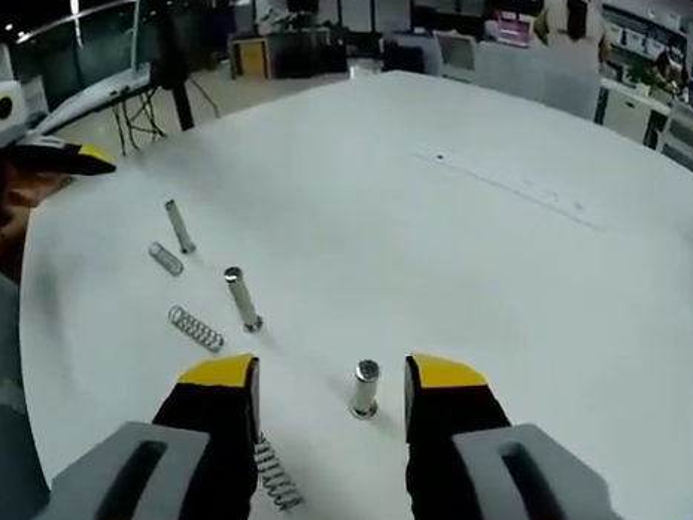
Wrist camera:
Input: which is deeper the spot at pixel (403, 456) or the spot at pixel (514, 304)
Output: The spot at pixel (514, 304)
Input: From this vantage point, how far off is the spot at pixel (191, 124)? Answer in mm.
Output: Approximately 657 millimetres
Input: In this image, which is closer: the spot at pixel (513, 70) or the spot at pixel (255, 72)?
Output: The spot at pixel (513, 70)
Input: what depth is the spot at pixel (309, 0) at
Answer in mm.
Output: Approximately 4280 millimetres
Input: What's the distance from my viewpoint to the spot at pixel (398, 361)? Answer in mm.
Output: Approximately 211 millimetres
